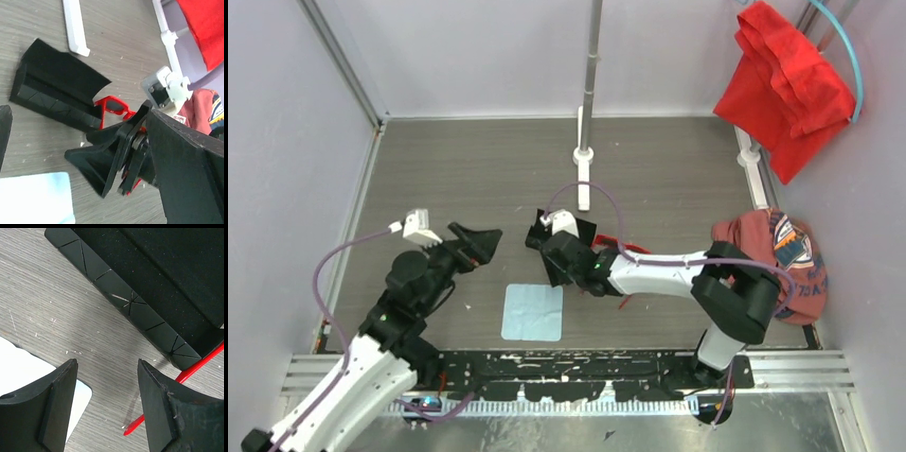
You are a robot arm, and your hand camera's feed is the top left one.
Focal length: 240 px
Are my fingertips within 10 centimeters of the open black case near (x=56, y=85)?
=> No.
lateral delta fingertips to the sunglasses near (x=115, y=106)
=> Right by 6.7 centimeters.
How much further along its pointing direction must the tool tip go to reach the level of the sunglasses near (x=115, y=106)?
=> 18.3 centimeters.
